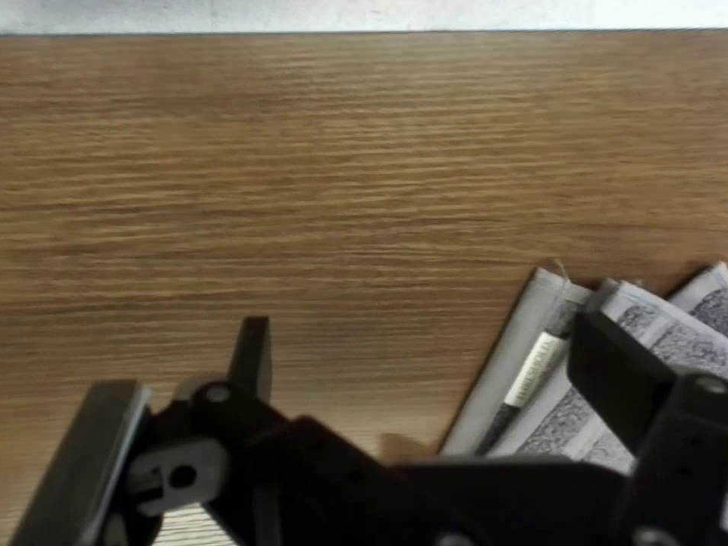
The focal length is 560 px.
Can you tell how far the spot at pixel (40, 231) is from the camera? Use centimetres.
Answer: I'd estimate 23.2 centimetres.
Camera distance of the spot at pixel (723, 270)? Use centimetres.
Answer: I'd say 28.8 centimetres.
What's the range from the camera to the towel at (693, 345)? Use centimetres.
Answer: Looks like 29.1 centimetres.
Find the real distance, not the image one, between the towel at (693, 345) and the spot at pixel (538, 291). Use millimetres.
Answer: Around 87 millimetres.
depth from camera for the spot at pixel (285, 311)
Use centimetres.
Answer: Roughly 26.0 centimetres.
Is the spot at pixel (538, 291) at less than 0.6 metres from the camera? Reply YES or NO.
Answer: YES
